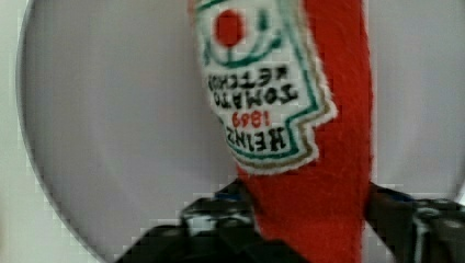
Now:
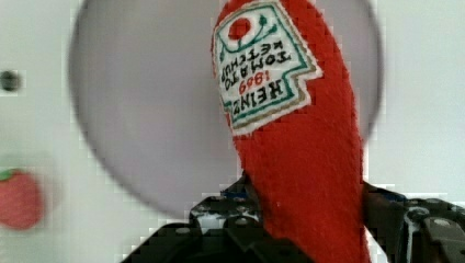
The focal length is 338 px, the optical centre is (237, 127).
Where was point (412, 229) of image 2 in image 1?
on the gripper
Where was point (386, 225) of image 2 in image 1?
on the gripper
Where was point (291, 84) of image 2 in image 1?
moved
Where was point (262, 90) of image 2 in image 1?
moved
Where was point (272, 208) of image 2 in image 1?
moved
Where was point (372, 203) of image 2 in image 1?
on the gripper
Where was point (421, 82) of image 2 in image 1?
out of view
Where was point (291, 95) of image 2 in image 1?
moved
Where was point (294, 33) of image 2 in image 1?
moved
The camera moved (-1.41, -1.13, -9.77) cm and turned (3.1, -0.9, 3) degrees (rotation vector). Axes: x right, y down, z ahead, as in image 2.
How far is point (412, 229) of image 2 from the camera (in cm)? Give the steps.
Same point in image 1: it moves with the camera, so can't triangulate
Depth by eye ≈ 11.6 cm
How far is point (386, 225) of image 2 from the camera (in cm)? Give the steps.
Same point in image 1: it moves with the camera, so can't triangulate
Depth by eye ≈ 13.2 cm
